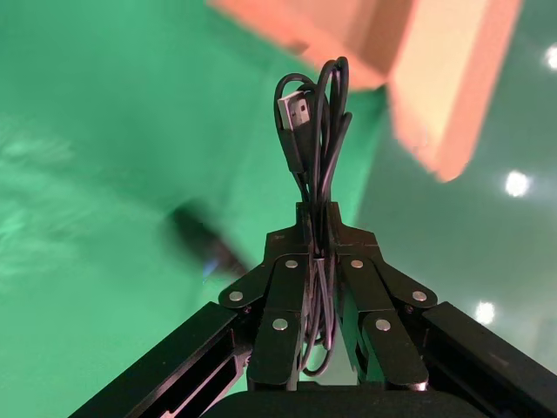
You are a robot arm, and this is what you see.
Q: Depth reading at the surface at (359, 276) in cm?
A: The depth is 10.7 cm.
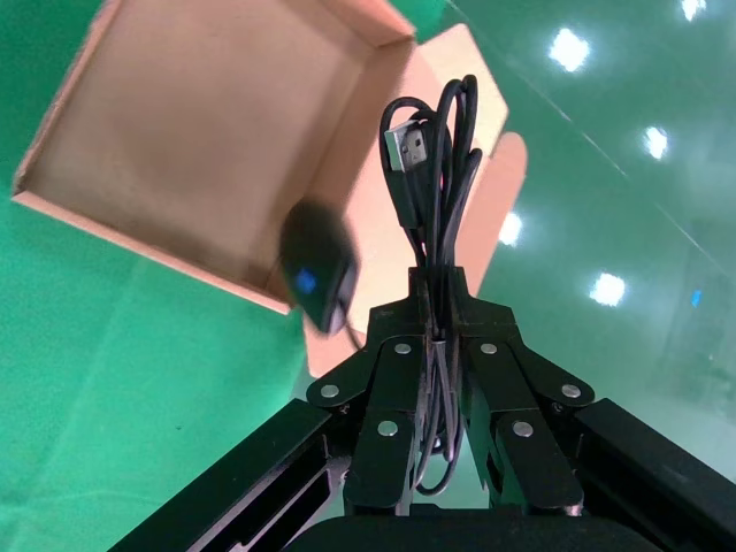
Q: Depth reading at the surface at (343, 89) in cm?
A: The depth is 41.0 cm.
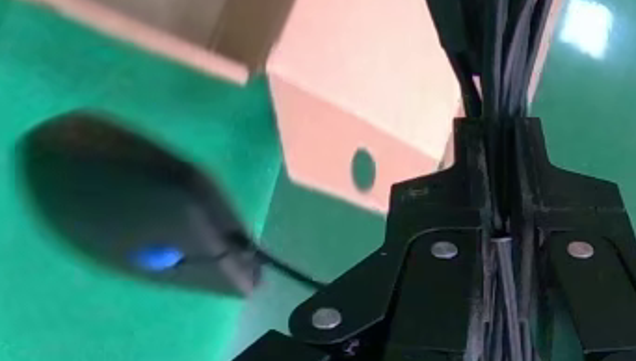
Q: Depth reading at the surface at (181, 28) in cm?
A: The depth is 41.2 cm.
